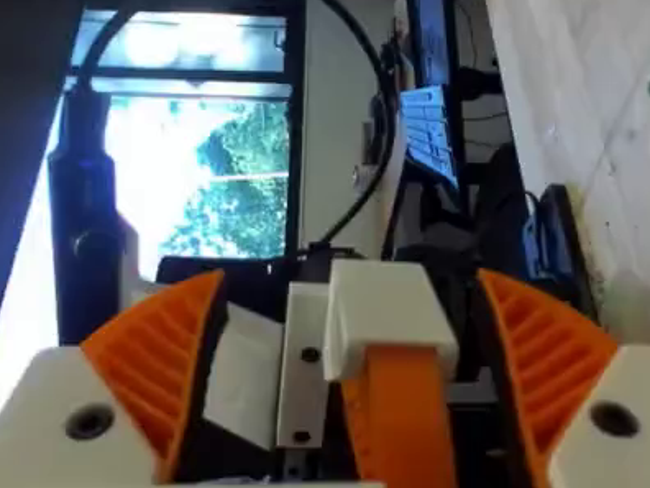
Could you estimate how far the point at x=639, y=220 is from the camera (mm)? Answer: Somewhere near 340mm.
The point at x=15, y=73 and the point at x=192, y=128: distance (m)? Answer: roughly 0.818m
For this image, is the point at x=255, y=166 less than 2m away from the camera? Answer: no
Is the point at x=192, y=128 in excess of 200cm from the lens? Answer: yes
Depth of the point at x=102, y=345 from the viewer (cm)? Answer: Approximately 13.2cm.
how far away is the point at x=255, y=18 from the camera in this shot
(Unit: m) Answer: The camera is 3.123m from the point at x=255, y=18.
